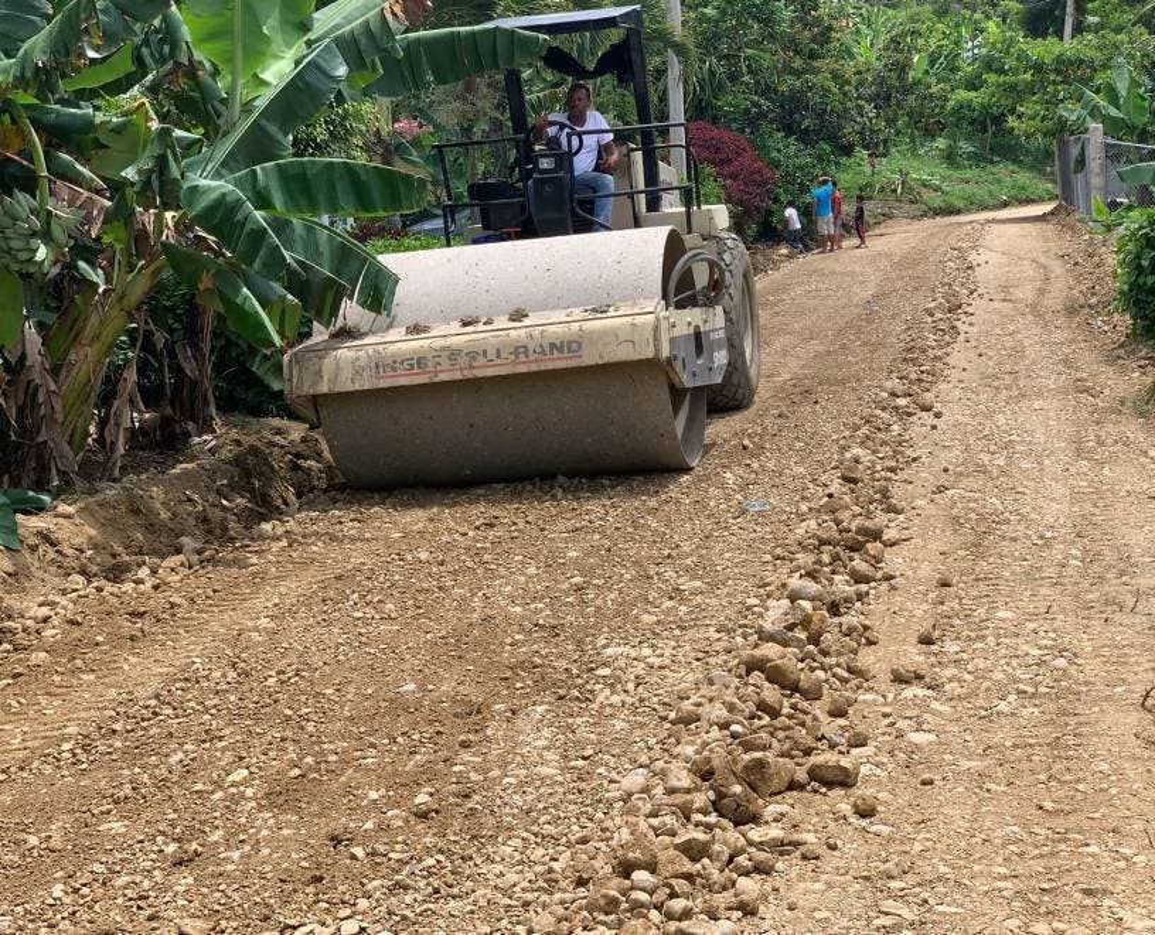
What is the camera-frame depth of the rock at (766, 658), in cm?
524.2
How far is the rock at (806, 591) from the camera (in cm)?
600.4
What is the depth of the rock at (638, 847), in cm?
394.3
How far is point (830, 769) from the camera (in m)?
4.488
